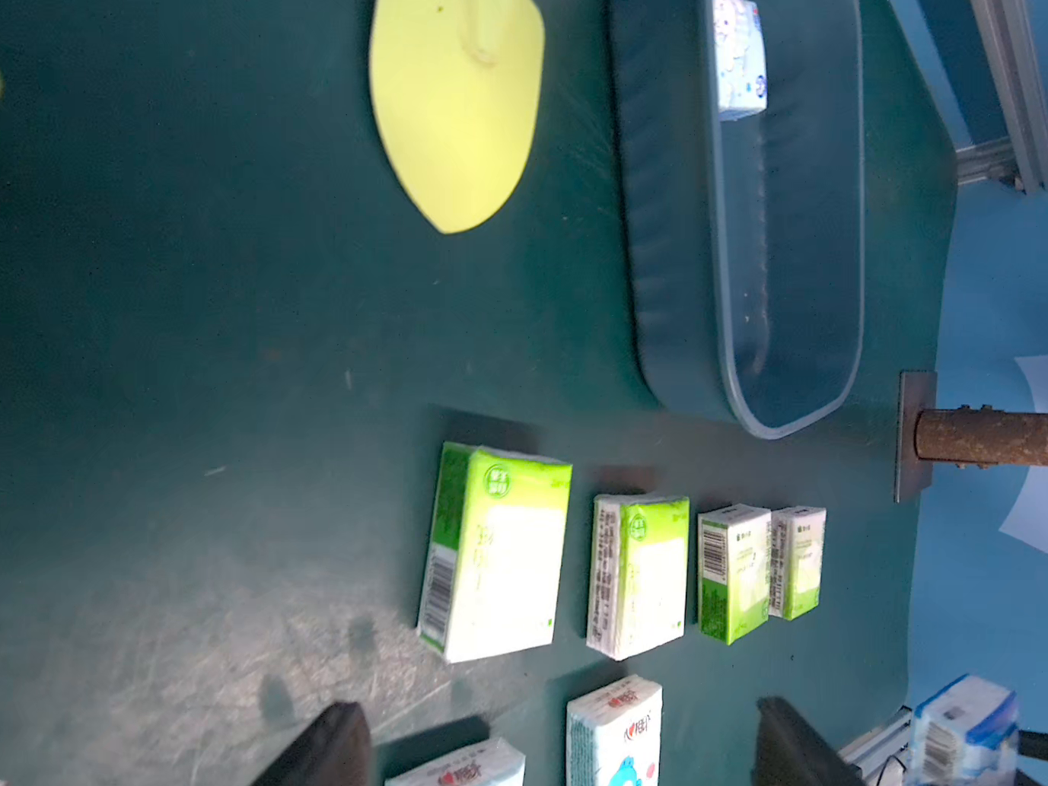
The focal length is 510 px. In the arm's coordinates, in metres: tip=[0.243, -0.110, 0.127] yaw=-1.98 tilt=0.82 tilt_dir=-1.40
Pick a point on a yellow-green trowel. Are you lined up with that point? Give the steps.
Yellow-green trowel: pixel (459, 22)
Going straight down, the gripper lands at: (343, 545)
Offset right in the image ≈ 0.042 m
Offset up in the image ≈ 0.180 m
Image right, in the arm's axes = (cos(yaw), sin(yaw)) = (cos(-1.98), sin(-1.98)) = (-0.398, -0.917)
Image up, in the arm's axes = (-sin(yaw), cos(yaw)) = (0.917, -0.398)
Move = offset right × image right + offset up × image up = 0.042 × (-0.398, -0.917) + 0.180 × (0.917, -0.398) = (0.148, -0.110) m
Goal = tip + move = (0.243, -0.110) + (0.148, -0.110) = (0.391, -0.220) m
Length of the move = √(0.148² + (-0.110)²) = 0.184 m
Lined up (within 0.02 m)? 0.184 ≥ 0.02, so no
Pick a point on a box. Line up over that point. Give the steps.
Box: pixel (494, 561)
Going straight down, the gripper lands at: (343, 545)
Offset right in the image ≈ 0.047 m
Offset up in the image ≈ -0.009 m
Image right, in the arm's axes = (cos(yaw), sin(yaw)) = (cos(-1.98), sin(-1.98)) = (-0.398, -0.917)
Image up, in the arm's axes = (-sin(yaw), cos(yaw)) = (0.917, -0.398)
Move = offset right × image right + offset up × image up = 0.047 × (-0.398, -0.917) + (-0.009) × (0.917, -0.398) = (-0.027, -0.040) m
Goal = tip + move = (0.243, -0.110) + (-0.027, -0.040) = (0.216, -0.150) m
Length of the move = √((-0.027)² + (-0.040)²) = 0.048 m
Lined up already (within 0.02 m)? 0.048 ≥ 0.02, so no
